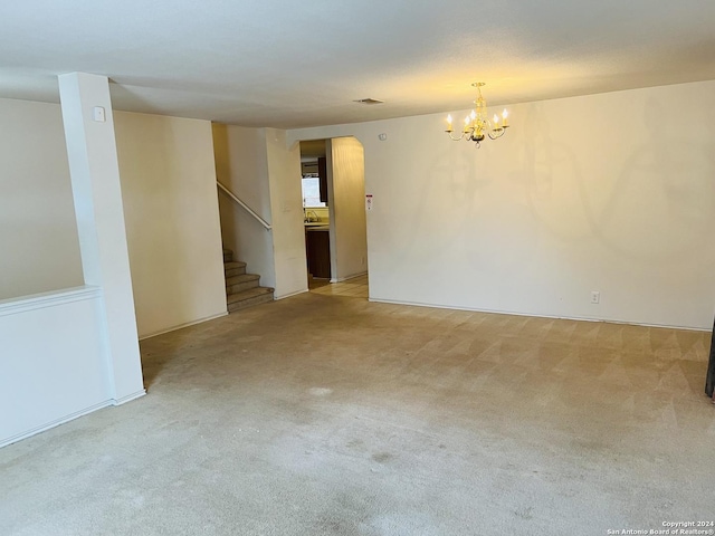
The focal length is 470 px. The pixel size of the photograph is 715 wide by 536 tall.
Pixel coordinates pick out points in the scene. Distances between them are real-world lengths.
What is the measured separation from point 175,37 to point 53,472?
2.49 metres

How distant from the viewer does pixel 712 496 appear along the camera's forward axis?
7.09 ft

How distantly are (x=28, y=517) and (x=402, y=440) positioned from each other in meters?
1.93

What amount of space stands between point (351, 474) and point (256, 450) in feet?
2.02

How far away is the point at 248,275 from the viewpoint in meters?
6.89

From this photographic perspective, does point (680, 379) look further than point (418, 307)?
No

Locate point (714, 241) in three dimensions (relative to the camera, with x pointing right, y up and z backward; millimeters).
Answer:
(3340, 246, -4363)

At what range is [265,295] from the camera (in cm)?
661

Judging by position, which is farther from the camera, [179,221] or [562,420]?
[179,221]

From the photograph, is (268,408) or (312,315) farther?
(312,315)

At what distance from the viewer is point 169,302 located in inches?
209

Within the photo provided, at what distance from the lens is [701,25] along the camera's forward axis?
2.61 m

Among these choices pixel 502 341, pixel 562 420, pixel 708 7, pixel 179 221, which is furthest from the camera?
pixel 179 221

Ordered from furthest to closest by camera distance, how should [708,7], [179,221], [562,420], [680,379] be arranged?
[179,221], [680,379], [562,420], [708,7]

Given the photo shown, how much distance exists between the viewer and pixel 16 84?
11.3 feet

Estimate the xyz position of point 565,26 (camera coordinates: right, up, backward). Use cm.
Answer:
(114, 132, -255)

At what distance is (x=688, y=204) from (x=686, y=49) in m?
1.83

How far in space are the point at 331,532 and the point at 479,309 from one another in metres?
4.03

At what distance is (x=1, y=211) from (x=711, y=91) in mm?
6289

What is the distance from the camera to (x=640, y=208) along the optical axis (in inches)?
182

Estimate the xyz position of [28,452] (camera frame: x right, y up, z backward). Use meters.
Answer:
(-2.00, -1.12, -2.83)

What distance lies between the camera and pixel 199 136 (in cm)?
552

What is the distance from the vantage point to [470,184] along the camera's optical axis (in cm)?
549
